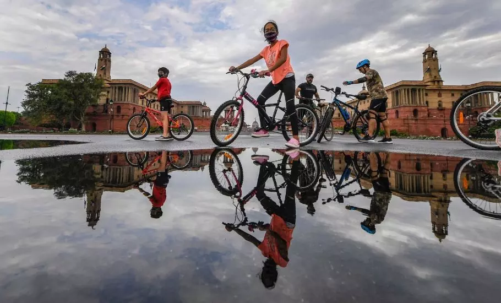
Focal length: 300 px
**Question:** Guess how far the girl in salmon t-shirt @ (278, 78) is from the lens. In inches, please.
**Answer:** Depth: 140.9 in.

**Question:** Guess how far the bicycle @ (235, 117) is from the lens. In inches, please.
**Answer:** Depth: 148.0 in.

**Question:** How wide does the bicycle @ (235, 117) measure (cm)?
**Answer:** Best guess: 68.5 cm.

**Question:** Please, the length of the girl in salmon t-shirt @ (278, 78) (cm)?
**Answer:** Roughly 149.2 cm.

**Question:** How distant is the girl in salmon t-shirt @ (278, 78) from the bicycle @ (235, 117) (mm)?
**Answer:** ~705 mm

